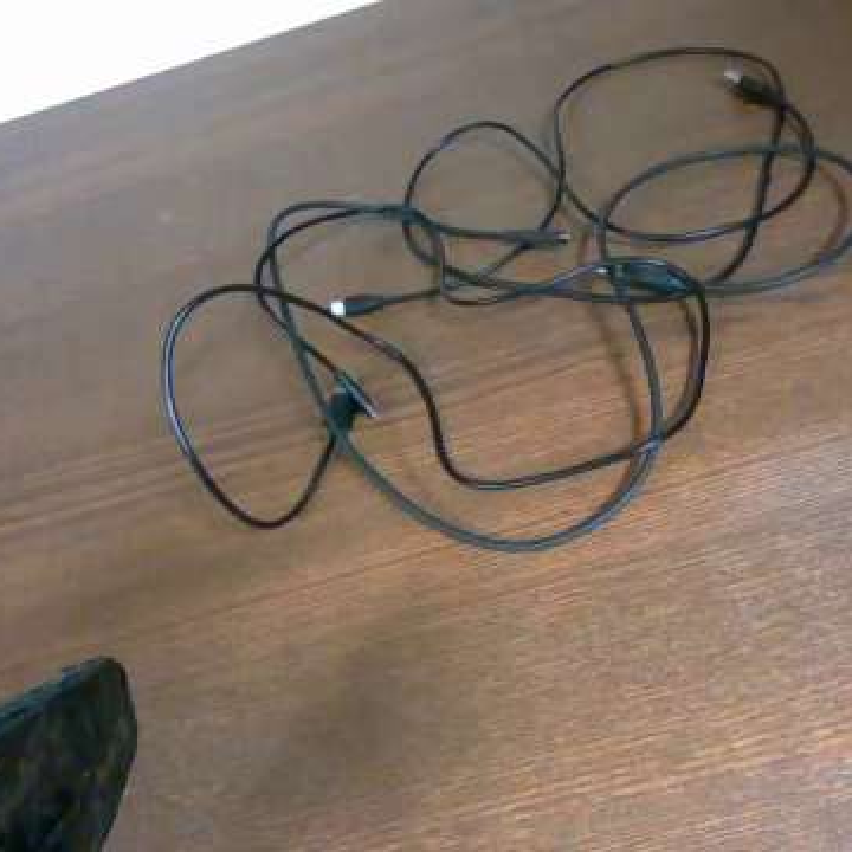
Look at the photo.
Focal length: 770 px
> left or right of the jaws: the small plug at 756,91
Format: JSON
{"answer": "right"}
> The small plug at 756,91: still ahead of the fingertips after they advance 300 millimeters in the direction they face? Format: JSON
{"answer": true}
